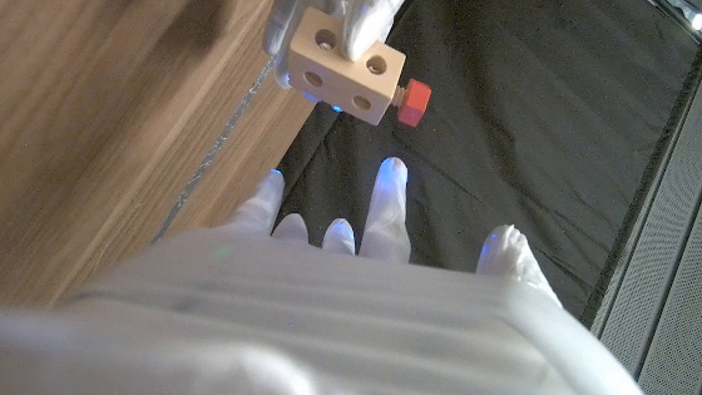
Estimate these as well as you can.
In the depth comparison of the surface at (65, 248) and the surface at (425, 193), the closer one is the surface at (65, 248).
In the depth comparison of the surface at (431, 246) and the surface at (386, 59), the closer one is the surface at (386, 59).
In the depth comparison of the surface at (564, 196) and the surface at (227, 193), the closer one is the surface at (227, 193).
